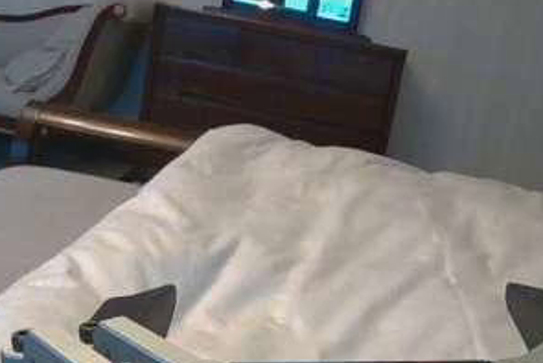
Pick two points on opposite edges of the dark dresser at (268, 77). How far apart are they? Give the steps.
True size ≈ 113.7 cm
Opposite edges: (150, 64), (397, 93)
Size in the image = √((397 − 150)² + (93 − 64)²) = 249 px
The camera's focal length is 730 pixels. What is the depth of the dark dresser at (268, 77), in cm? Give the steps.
Distance = focal length × true size ÷ size in the image = 730 × 113.7 ÷ 249 = 333.3 cm
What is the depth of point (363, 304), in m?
0.843
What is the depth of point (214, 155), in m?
1.441
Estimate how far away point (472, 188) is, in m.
1.651
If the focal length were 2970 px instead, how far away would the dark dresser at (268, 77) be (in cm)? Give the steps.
Distance = focal length × true size ÷ size in the image = 2970 × 113.7 ÷ 249 = 1356.2 cm
